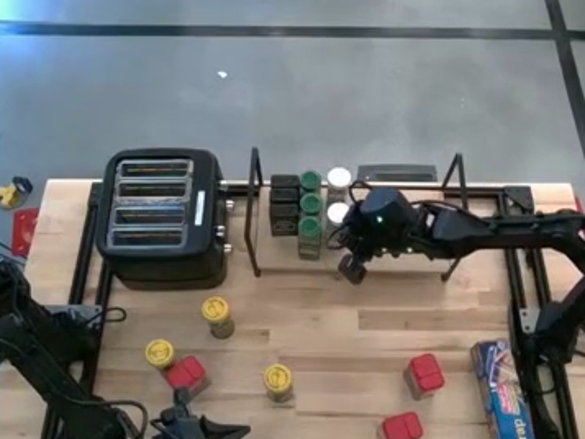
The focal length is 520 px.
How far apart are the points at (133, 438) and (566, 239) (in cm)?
63.8
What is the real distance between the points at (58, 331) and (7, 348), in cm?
23.9
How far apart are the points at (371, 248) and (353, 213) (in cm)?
8.1
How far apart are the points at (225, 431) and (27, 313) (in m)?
0.328
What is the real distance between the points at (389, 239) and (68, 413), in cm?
56.5
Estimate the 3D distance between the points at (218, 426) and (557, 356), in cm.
61.1
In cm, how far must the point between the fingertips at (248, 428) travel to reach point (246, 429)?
0.9
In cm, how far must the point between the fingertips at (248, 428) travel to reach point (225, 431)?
3.9
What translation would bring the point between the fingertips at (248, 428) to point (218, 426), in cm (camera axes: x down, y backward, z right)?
-0.9, 2.3, -4.3
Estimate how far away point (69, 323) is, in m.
0.904
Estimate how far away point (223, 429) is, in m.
0.792
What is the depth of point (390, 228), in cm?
85.7
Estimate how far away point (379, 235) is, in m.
0.915
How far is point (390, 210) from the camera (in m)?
0.830
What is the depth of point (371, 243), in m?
0.943
